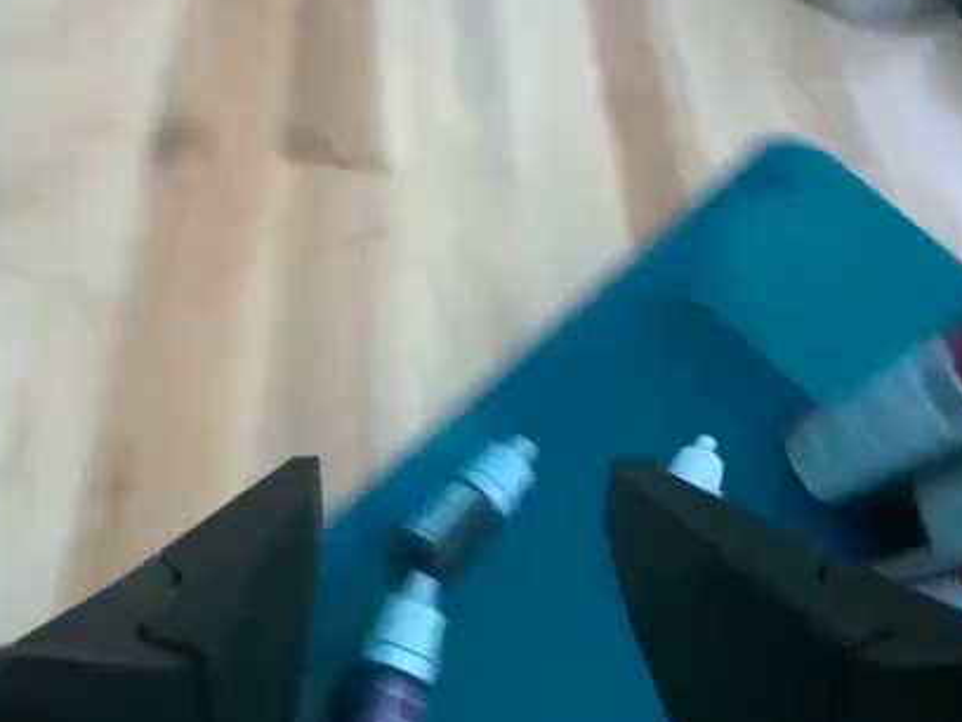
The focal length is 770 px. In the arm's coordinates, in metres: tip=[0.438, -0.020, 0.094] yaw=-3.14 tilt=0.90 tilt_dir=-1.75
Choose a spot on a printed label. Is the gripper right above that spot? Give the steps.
Printed label: pixel (916, 418)
Where the gripper would land: (343, 617)
Error right in the image ≈ 0.145 m
Error up in the image ≈ 0.048 m
Image right, in the arm's axes = (cos(yaw), sin(yaw)) = (cos(-3.14), sin(-3.14)) = (-1.000, -0.002)
Image up, in the arm's axes = (-sin(yaw), cos(yaw)) = (0.002, -1.000)
Move = error right × image right + error up × image up = 0.145 × (-1.000, -0.002) + 0.048 × (0.002, -1.000) = (-0.145, -0.048) m
Target = tip + move = (0.438, -0.020) + (-0.145, -0.048) = (0.293, -0.068) m
Distance to move = √((-0.145)² + (-0.048)²) = 0.153 m
Lined up (within 0.02 m)? 0.153 ≥ 0.02, so no
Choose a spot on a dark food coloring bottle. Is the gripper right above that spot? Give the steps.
Dark food coloring bottle: pixel (402, 652)
Where the gripper would land: (343, 617)
Error right in the image ≈ 0.013 m
Error up in the image ≈ -0.009 m
Image right, in the arm's axes = (cos(yaw), sin(yaw)) = (cos(-3.14), sin(-3.14)) = (-1.000, -0.002)
Image up, in the arm's axes = (-sin(yaw), cos(yaw)) = (0.002, -1.000)
Move = error right × image right + error up × image up = 0.013 × (-1.000, -0.002) + (-0.009) × (0.002, -1.000) = (-0.013, 0.009) m
Target = tip + move = (0.438, -0.020) + (-0.013, 0.009) = (0.425, -0.011) m
Distance to move = √((-0.013)² + 0.009²) = 0.016 m
Lined up (within 0.02 m)? 0.016 < 0.02, so yes
